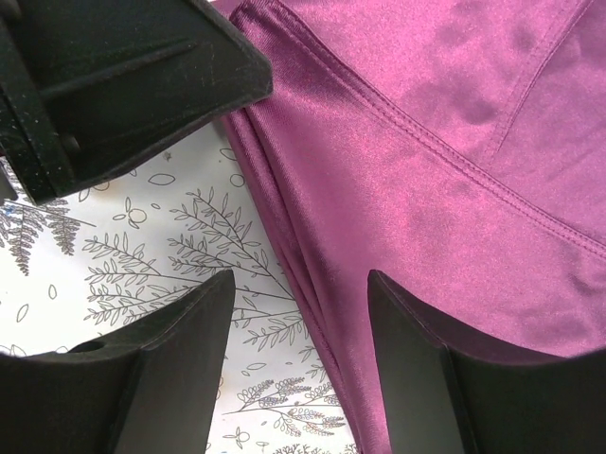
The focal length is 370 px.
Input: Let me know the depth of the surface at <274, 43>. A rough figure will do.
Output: 151 mm
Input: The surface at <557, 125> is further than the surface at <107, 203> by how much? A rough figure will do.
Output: 34 mm
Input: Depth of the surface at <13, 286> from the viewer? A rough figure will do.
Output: 154 mm
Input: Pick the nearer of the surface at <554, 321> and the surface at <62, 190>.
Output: the surface at <62, 190>
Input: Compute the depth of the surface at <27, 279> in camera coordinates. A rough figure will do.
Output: 155 mm
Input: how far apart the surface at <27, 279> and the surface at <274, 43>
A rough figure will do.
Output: 142 mm
